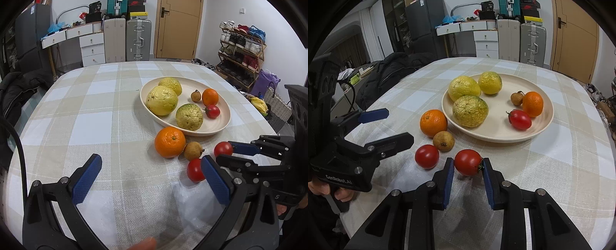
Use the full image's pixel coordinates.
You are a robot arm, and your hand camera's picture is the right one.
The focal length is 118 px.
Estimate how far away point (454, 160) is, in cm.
12.5
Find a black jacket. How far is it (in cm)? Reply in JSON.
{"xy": [390, 71], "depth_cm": 57.1}
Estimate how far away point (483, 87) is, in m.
0.223
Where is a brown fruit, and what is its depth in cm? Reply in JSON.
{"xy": [443, 141], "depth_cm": 14.9}
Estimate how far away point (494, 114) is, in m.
0.202
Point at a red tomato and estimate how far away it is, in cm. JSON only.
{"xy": [427, 156], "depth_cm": 13.3}
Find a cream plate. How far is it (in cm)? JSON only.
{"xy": [545, 127], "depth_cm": 13.9}
